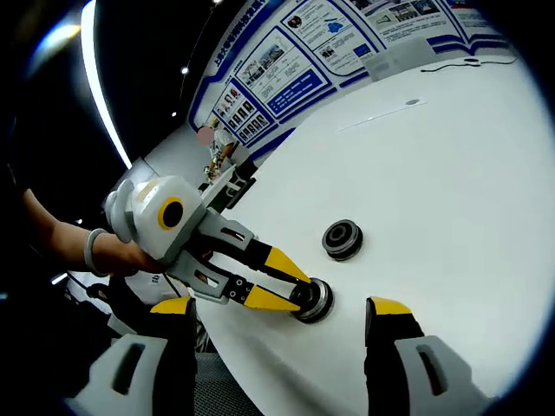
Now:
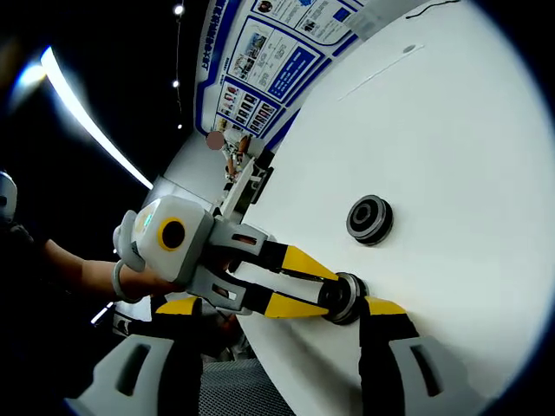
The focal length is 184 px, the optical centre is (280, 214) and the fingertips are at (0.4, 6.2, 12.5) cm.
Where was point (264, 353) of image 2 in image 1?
[225, 345]
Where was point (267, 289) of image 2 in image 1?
[248, 281]
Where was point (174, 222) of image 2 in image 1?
[177, 202]
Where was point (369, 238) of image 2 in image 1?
[339, 254]
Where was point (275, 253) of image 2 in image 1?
[259, 251]
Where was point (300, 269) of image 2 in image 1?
[280, 269]
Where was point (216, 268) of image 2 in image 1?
[202, 254]
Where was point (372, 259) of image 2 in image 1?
[339, 271]
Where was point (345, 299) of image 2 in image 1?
[314, 301]
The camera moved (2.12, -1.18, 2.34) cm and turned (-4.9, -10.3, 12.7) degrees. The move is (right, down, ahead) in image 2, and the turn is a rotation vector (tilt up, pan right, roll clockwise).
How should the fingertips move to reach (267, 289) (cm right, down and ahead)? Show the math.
Same point in image 1: (248, 281)
Lens distortion: small
Without the rotation = (248, 281) rotated by (4.9, 10.3, -12.7) degrees = (295, 265)
Shift in x = 295 − 267 = 28 px
Pixels from centre = 295 − 280 = 15 px
Depth = (focal length × move right − pixels from centre × move ahead) ÷ shift = (184 × 2.12 − 15 × 2.34) ÷ 28 = (390.08 − 35.1) ÷ 28 = 354.98 ÷ 28 = 12.7 cm
Right of the camera ≈ -1.0 cm
Down from the camera ≈ 5.5 cm
Offset = (right, down, depth) − fingertips = (-1.0, 5.5, 12.7) − (0.4, 6.2, 12.5) = (-1.4, -0.7, 0.2) cm
Between the fingers? yes
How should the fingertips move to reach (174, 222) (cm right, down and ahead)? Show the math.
Same point in image 1: (177, 202)
Lens distortion: large, but it has little effect on this depth
Without the rotation = (177, 202) rotated by (4.9, 10.3, -12.7) degrees = (215, 206)
Shift in x = 215 − 174 = 41 px
Pixels from centre = 215 − 280 = -65 px
Depth = (focal length × move right − pixels from centre × move ahead) ÷ shift = (184 × 2.12 − (-65) × 2.34) ÷ 41 = (390.08 − (-152.1)) ÷ 41 = 542.18 ÷ 41 = 13.2 cm
Right of the camera ≈ -8.6 cm
Down from the camera ≈ 0.6 cm
Offset = (right, down, depth) − fingertips = (-8.6, 0.6, 13.2) − (0.4, 6.2, 12.5) = (-9.0, -5.6, 0.7) cm
Between the fingers? no
